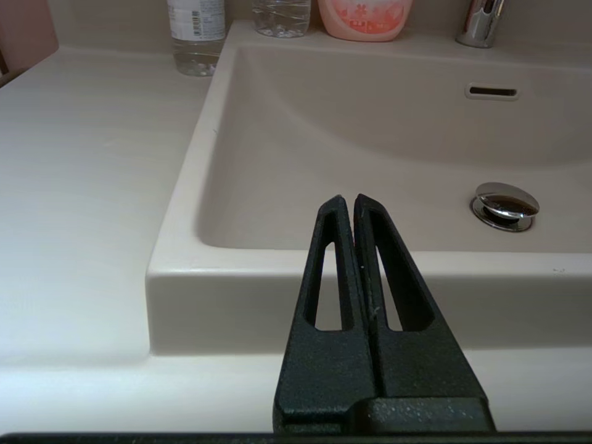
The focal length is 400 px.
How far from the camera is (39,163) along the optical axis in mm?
318

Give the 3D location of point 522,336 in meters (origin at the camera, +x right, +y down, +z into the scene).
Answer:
(0.114, 0.058, 0.198)

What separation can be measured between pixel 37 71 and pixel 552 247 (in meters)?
0.553

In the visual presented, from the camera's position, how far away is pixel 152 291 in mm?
170

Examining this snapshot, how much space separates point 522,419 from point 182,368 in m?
0.158

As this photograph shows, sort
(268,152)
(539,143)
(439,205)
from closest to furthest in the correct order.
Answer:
(268,152), (439,205), (539,143)

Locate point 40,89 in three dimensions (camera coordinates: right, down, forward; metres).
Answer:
(-0.254, -0.132, 0.413)

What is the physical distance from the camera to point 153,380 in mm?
184

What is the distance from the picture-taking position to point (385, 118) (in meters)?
0.455

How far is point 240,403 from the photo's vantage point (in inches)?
6.98

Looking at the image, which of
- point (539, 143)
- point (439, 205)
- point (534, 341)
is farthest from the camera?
point (539, 143)

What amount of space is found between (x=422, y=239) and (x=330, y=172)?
11.5 centimetres

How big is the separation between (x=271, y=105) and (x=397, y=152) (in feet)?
0.509

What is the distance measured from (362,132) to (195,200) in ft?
1.009

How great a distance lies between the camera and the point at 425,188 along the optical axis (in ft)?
1.453

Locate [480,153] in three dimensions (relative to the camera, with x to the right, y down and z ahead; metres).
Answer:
(0.219, -0.081, 0.473)

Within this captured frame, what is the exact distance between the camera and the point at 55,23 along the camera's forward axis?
49.6 cm

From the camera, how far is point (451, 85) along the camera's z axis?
446mm

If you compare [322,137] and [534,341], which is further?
[322,137]

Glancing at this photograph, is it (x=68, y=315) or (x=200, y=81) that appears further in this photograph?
(x=200, y=81)

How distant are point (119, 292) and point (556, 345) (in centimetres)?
23.8

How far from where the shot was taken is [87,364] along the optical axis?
193 mm
